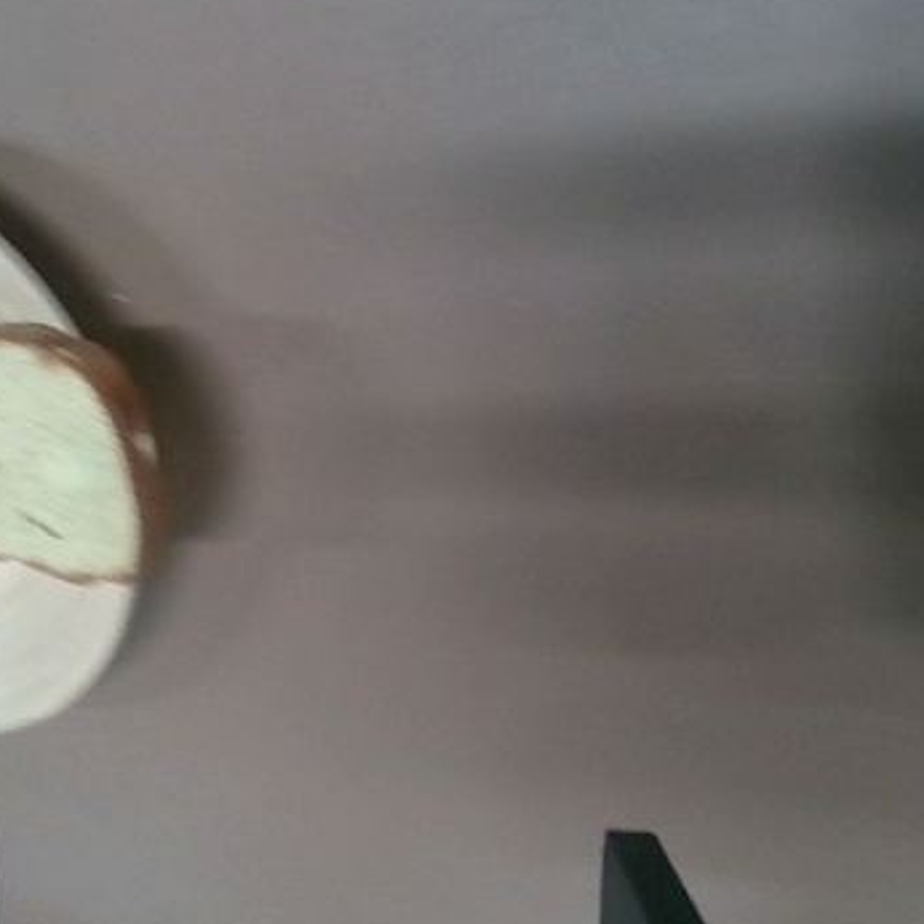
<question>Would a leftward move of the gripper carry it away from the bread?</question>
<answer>No</answer>
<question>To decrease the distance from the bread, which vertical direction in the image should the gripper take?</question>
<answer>up</answer>
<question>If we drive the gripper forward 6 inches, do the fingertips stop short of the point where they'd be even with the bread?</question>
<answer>Yes</answer>
